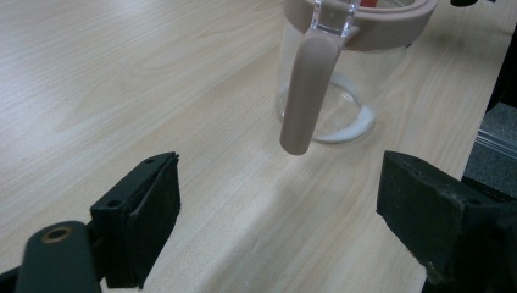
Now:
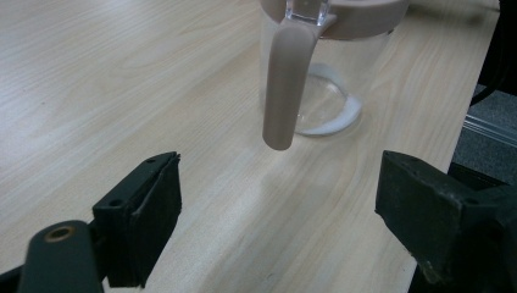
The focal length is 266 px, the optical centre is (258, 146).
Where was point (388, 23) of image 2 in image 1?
[407, 37]
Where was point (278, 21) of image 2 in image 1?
[303, 31]
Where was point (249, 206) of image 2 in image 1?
[263, 208]
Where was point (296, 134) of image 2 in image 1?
[312, 140]
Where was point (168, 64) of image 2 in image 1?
[187, 66]
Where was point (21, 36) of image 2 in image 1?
[46, 33]
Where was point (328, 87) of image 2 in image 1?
[343, 95]
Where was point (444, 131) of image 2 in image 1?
[457, 143]
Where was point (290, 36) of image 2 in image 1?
[316, 45]
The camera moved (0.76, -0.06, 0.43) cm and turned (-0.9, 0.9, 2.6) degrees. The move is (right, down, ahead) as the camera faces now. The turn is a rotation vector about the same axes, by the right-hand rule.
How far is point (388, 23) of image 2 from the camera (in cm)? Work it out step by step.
In image 1: (407, 37)
Lens distortion: small
Corrected for the turn = (407, 37) rotated by (0.9, -0.9, -2.6) degrees = (397, 26)
Shift in x = 397 − 388 = 9 px, too small to triangulate
Depth by eye ≈ 12.7 cm
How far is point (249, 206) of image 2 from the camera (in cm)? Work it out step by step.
In image 1: (263, 208)
Lens distortion: small
Corrected for the turn = (263, 208) rotated by (0.9, -0.9, -2.6) degrees = (262, 203)
Shift in x = 262 − 249 = 13 px
Pixels from centre = 262 − 258 = 4 px
Depth = (focal length × move right − pixels from centre × move ahead) ÷ shift = (266 × 0.76 − 4 × 0.43) ÷ 13 = (202.16 − 1.72) ÷ 13 = 200.44 ÷ 13 = 15.4 cm
